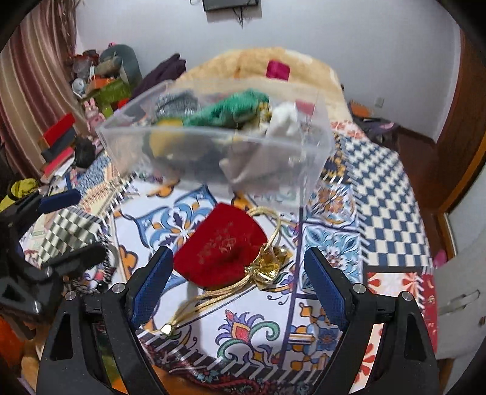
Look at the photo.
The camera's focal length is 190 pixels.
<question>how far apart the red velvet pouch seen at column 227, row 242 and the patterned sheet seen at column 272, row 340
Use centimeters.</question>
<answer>8.7 cm</answer>
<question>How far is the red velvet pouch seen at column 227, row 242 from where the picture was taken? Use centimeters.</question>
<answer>14.8 cm</answer>
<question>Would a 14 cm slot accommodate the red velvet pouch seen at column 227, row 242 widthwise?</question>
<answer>yes</answer>
